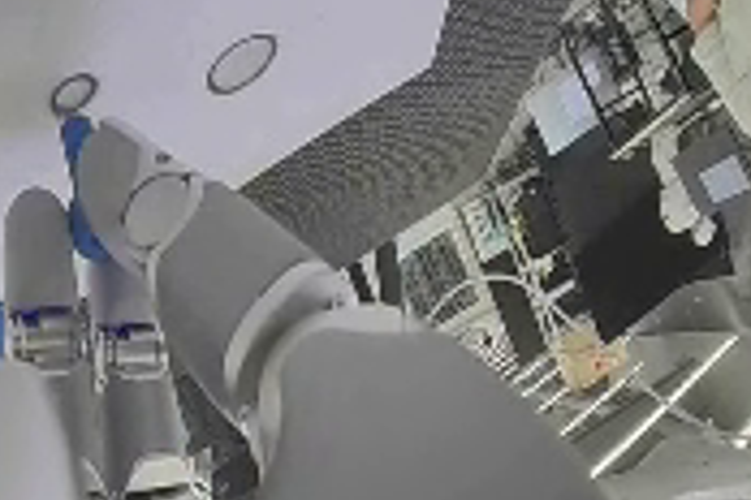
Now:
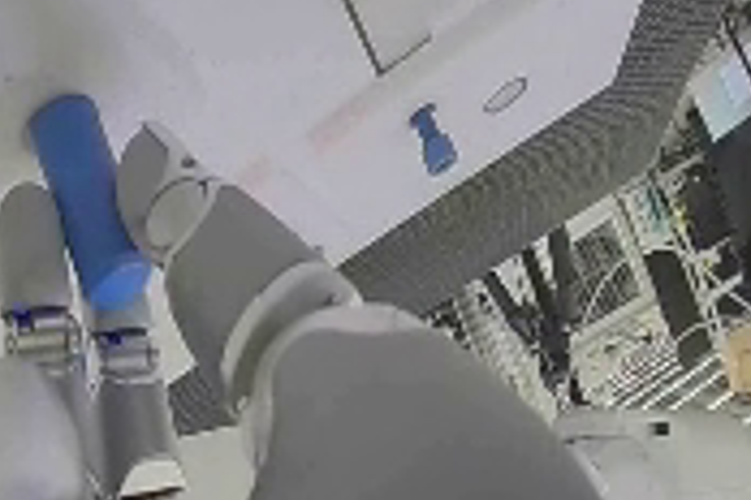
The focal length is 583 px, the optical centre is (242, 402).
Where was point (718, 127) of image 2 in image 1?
[555, 142]
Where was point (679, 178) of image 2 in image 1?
[516, 191]
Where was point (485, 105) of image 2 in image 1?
[211, 79]
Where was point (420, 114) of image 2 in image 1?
[81, 97]
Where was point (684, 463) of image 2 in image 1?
out of view
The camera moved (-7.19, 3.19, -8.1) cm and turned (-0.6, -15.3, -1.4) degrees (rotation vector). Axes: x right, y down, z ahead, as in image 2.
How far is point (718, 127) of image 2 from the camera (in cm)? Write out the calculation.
In image 1: (555, 142)
Lens distortion: too large to triangulate
Estimated depth ≈ 186.1 cm
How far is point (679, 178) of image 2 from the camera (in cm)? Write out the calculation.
In image 1: (516, 191)
Lens distortion: too large to triangulate
Estimated depth ≈ 251.1 cm
